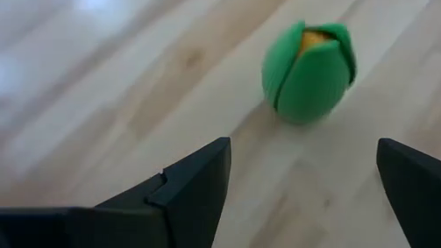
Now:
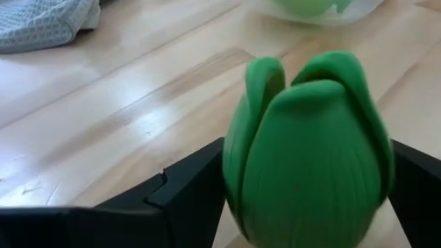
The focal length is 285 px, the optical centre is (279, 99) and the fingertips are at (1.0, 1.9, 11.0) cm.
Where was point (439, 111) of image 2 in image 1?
[386, 22]
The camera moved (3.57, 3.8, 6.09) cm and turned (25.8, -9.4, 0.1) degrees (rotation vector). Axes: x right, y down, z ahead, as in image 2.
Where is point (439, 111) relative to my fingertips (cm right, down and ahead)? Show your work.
In image 1: (386, 22)
Lens distortion: small
Corrected for the turn = (386, 22) rotated by (-25.8, 9.4, -0.1) degrees = (441, 152)
Disparity in y = 152 − 111 = 41 px
Pixels from centre = 152 − 99 = 53 px
Depth = (focal length × move down − pixels from centre × move ahead) / disparity = (285 × 3.8 − 53 × 6.09) / 41 = (1083 − 322.77) / 41 = 760.23 / 41 = 18.5 cm
Right of the camera = (x − centre x) × depth / focal length = (439 − 279) × 18.5 / 285 = 10.4 cm
Down from the camera = (y − centre y) × depth / focal length = (111 − 99) × 18.5 / 285 = 0.8 cm
From the fingertips = (right, down, depth) − fingertips = (10.4, 0.8, 18.5) − (1.0, 1.9, 11.0) = (9.4, -1.1, 7.5) cm
If I closed now, would that point be between the fingertips? no
